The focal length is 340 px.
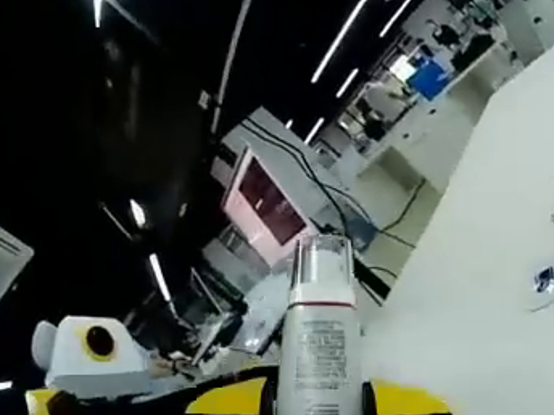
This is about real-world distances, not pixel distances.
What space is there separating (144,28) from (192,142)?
9.34 inches

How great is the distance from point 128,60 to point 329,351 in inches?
26.48

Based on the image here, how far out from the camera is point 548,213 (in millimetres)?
298

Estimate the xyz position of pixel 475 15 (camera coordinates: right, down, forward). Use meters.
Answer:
(2.774, -2.928, 3.788)

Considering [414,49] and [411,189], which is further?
[414,49]

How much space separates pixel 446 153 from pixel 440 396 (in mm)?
2716

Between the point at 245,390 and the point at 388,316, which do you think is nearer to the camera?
the point at 245,390

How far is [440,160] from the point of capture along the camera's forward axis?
266.8 cm

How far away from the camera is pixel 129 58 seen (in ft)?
1.911

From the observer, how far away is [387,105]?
4.337 m

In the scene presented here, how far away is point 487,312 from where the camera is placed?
0.948ft

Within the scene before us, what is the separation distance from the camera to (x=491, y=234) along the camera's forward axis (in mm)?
391

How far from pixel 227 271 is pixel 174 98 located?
467.0cm

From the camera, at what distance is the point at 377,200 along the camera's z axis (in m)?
3.711

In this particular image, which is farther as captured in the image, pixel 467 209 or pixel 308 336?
pixel 467 209

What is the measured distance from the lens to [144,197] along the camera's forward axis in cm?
94.2

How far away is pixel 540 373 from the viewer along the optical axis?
0.172m

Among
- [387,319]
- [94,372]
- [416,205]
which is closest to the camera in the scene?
[94,372]

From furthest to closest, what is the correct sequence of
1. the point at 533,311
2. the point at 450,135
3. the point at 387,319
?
the point at 450,135 > the point at 387,319 > the point at 533,311

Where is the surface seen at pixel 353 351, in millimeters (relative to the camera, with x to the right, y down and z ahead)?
(26, 50, 107)

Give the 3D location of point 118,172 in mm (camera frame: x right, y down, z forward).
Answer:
(-498, -114, 984)

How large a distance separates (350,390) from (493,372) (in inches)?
8.54

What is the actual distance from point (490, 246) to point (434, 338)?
142 mm
